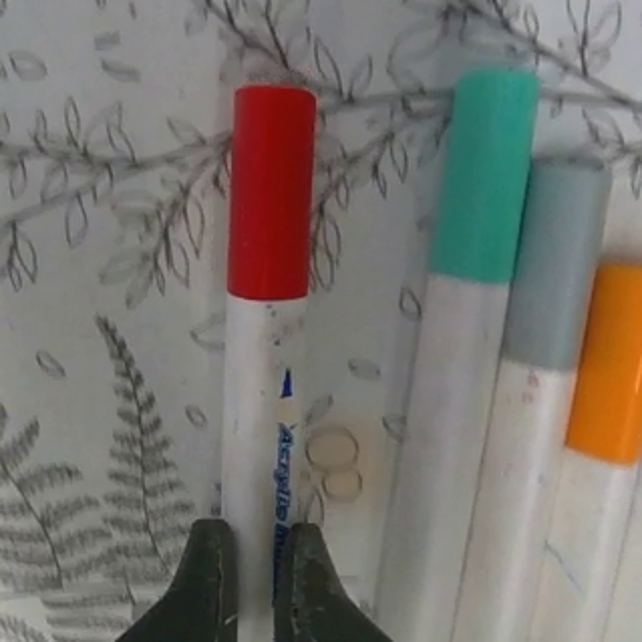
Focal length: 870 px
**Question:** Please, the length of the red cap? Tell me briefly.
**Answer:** At full length, the red cap measures close to 3.0 cm.

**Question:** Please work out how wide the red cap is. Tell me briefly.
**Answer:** The red cap is roughly 1.2 cm across.

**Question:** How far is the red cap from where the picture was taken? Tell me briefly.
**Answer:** The range from the camera to the red cap is 12.2 cm.

